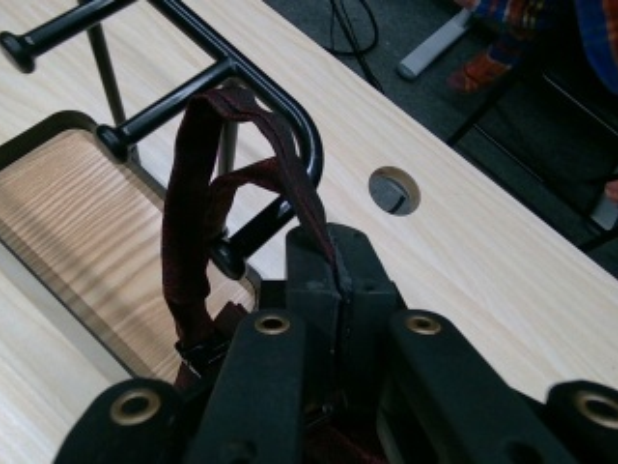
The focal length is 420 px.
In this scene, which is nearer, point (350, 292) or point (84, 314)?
point (350, 292)

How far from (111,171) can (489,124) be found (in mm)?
1311

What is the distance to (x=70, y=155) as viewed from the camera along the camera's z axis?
0.300m

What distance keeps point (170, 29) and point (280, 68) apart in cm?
10.8

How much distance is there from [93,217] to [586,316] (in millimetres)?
413

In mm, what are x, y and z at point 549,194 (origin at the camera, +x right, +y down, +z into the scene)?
(728, -115, 1312)

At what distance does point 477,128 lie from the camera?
1334 mm

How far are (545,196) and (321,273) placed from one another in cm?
141.5

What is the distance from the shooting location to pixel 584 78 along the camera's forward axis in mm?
856

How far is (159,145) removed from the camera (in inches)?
13.19

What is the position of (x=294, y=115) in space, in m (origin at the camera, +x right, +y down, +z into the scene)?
(-0.004, -0.033, 0.118)

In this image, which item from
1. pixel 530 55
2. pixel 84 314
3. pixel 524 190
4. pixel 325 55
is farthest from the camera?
pixel 524 190

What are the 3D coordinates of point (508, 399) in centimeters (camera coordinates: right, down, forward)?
(2.7, 2.2, 5.7)

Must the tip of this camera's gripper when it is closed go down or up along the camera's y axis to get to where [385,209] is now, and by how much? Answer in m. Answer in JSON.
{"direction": "up", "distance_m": 0.026}

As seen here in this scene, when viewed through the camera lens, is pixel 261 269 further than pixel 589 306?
No

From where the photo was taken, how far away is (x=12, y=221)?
272 mm

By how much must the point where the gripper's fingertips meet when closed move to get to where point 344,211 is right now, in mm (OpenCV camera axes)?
(27, -24, 245)

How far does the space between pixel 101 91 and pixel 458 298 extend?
1.127ft

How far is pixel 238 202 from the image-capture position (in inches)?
13.11

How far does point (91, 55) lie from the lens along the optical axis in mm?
352

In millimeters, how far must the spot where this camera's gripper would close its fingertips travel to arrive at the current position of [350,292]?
32

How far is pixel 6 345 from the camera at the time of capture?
252mm

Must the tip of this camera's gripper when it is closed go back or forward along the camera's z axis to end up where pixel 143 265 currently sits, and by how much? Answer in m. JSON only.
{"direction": "forward", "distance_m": 0.172}

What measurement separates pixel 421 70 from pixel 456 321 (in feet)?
3.934

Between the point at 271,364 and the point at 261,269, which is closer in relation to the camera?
the point at 271,364

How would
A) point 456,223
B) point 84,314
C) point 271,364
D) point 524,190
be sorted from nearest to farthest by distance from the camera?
point 271,364 → point 84,314 → point 456,223 → point 524,190

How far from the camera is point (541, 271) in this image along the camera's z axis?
38.6 cm
